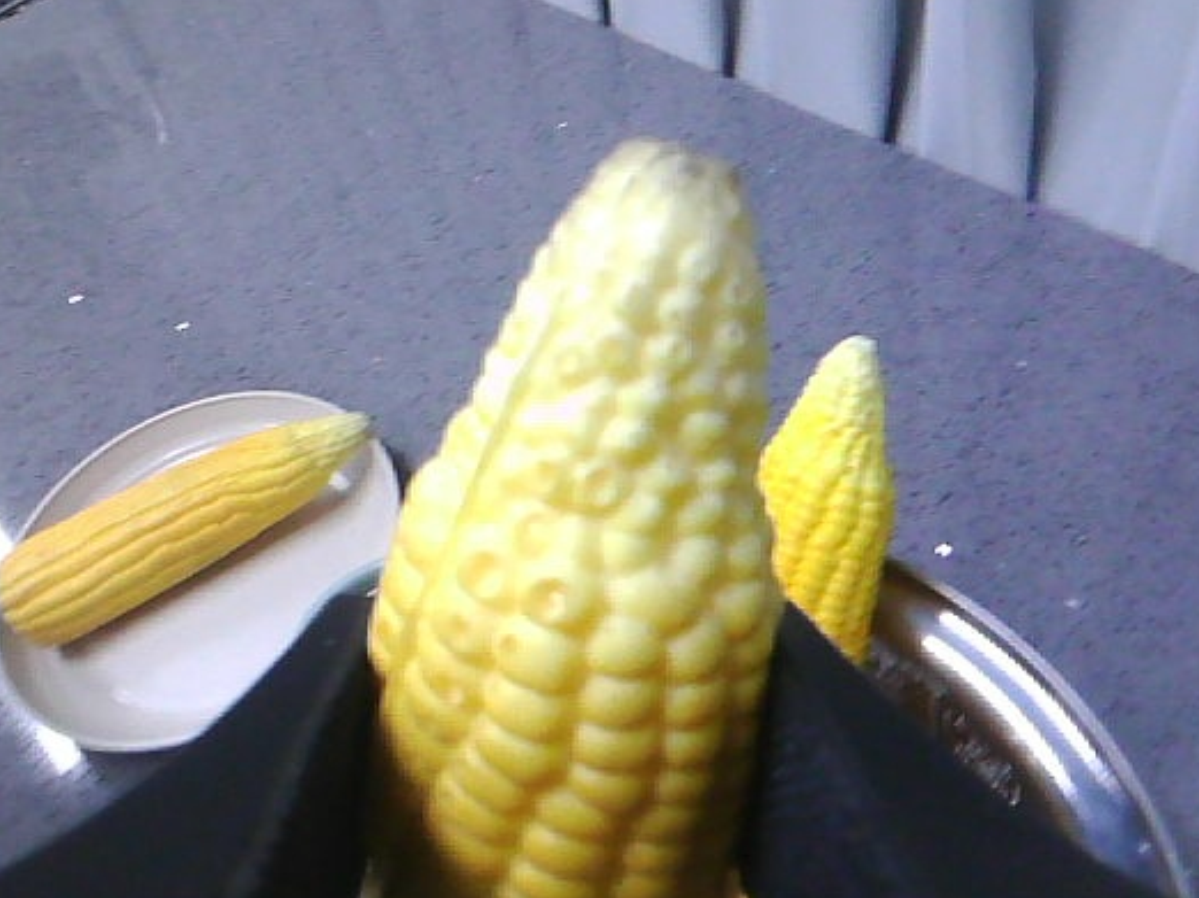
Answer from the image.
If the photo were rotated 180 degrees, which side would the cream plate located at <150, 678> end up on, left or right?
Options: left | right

right

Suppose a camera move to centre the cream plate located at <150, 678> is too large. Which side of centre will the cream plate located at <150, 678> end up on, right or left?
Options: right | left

right

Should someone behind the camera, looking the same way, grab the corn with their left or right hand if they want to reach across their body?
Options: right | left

right

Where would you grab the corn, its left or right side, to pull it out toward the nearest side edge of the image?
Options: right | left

left

